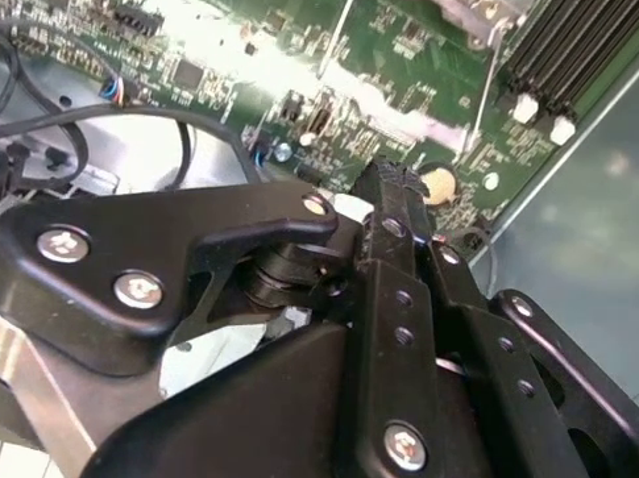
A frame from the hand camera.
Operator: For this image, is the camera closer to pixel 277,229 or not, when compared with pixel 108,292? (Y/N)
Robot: N.
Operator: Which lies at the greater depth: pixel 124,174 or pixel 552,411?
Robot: pixel 124,174
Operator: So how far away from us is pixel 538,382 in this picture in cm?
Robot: 8.7
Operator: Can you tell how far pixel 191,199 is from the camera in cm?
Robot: 9.6
